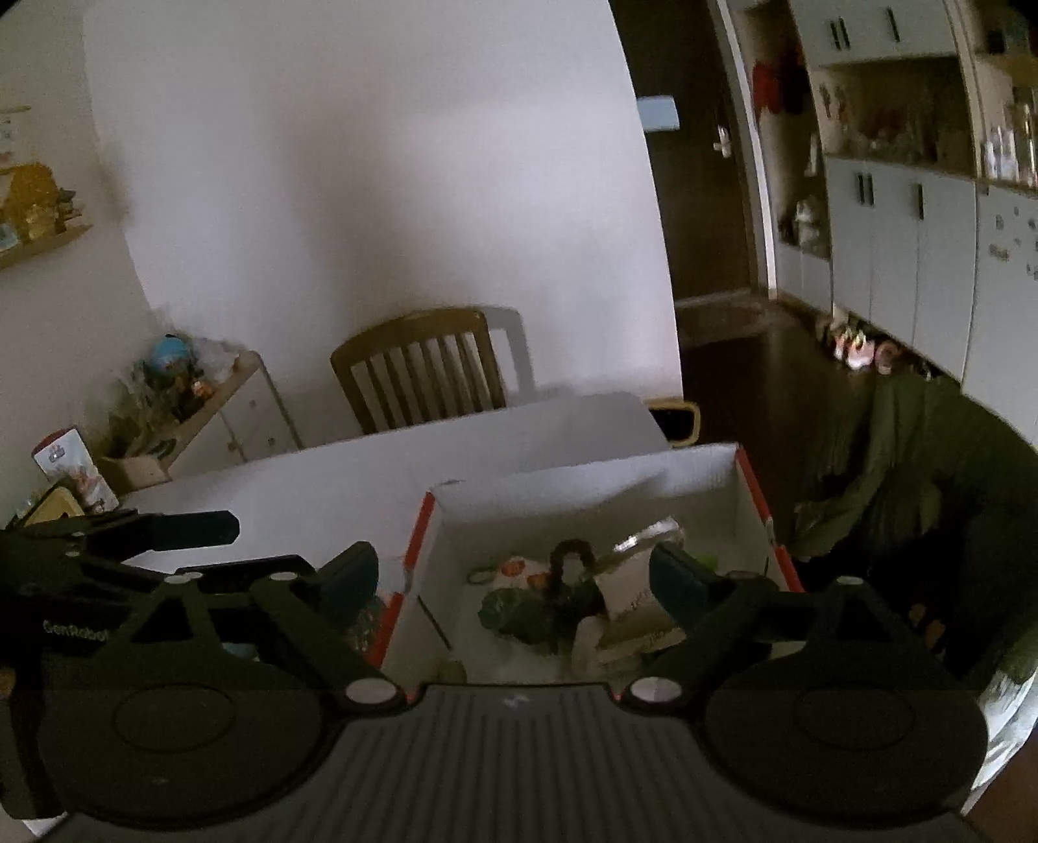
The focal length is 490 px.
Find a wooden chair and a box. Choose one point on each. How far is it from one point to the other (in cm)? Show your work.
Wooden chair: pixel (422, 377), depth ≈ 135.3 cm
Box: pixel (584, 493), depth ≈ 41.5 cm
Offset in the image plane ≈ 38.5 cm
Depth offset = 135.3 − 41.5 = 93.8 cm
Straight-line distance = √(offset in the image plane² + depth offset²) = √(38.5² + 93.8²) = 101.4 cm
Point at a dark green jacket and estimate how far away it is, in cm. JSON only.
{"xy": [909, 467], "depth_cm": 48.9}
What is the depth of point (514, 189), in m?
1.173
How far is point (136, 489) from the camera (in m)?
0.873
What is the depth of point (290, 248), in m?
1.215
